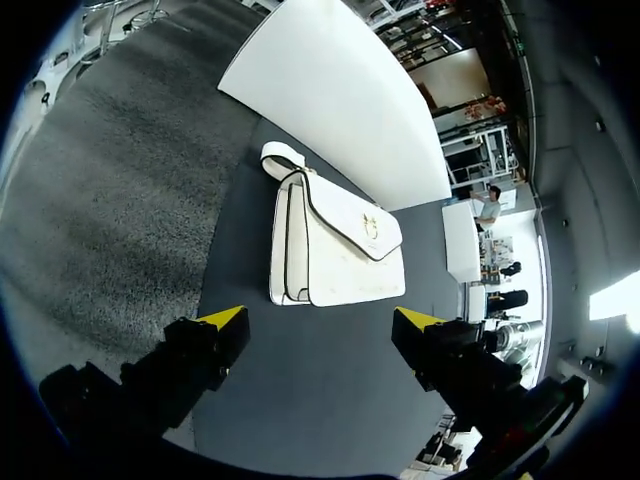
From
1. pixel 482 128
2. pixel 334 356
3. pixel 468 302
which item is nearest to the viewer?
pixel 334 356

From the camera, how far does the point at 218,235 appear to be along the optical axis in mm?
188

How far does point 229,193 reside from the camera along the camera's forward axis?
202 mm

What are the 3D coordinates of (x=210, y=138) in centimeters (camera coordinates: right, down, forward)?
(-11.9, -10.9, 19.1)

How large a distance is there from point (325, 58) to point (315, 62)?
1.1 cm

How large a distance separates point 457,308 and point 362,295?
1076 millimetres

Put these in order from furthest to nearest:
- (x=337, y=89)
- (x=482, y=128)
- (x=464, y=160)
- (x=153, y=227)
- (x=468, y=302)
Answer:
1. (x=464, y=160)
2. (x=482, y=128)
3. (x=468, y=302)
4. (x=337, y=89)
5. (x=153, y=227)

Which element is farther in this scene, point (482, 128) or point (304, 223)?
point (482, 128)

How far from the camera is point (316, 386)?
232 millimetres

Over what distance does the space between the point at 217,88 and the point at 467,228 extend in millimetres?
998

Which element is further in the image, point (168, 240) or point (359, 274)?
point (359, 274)

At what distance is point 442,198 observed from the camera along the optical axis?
0.334 metres

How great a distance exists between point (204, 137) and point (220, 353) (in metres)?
0.211

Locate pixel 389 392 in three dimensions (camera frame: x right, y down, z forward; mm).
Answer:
(153, 338, 355)

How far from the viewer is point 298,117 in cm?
23.8

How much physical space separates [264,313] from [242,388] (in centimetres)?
8.9

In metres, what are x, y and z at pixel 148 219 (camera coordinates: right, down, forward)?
(-0.149, -0.017, 0.140)

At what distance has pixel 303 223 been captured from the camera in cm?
18.8

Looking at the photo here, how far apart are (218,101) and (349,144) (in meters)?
0.185

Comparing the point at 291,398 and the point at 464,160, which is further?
the point at 464,160

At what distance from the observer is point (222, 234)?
191 millimetres

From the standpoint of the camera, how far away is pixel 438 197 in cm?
33.7

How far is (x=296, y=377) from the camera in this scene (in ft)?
0.708
